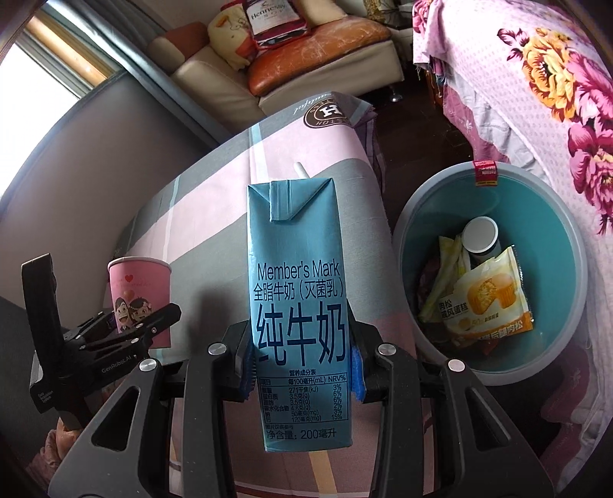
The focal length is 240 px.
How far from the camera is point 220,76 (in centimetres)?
71.1

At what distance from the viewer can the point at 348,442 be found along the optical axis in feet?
0.24

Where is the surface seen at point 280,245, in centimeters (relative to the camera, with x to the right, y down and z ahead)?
(-0.9, -0.1, 8.9)

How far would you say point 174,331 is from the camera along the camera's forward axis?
25.3cm

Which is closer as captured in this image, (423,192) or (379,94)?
(423,192)

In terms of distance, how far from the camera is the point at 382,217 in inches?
7.82

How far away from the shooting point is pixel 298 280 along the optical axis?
0.09m

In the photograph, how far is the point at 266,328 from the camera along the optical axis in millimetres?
85

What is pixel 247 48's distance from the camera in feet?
2.76

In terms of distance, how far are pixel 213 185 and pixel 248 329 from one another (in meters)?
0.31

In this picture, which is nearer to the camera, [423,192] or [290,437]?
[290,437]

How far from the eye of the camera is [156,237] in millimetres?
385

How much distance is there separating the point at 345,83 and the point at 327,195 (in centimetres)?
96.9

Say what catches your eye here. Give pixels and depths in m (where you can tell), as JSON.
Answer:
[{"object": "teal trash basin", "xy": [575, 276]}, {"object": "beige sofa", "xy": [291, 73], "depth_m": 0.735}, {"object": "blue milk carton", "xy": [299, 303], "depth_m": 0.085}, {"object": "floral pink quilt", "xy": [536, 88]}, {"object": "white cup", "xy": [479, 234], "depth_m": 0.259}, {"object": "snack wrapper", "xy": [487, 299], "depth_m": 0.223}]

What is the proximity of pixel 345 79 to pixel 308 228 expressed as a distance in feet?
3.21

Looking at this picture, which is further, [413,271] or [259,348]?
[413,271]

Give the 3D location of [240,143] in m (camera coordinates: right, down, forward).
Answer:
(-0.104, -0.173, 0.359)

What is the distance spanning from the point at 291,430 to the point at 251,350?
4.0cm
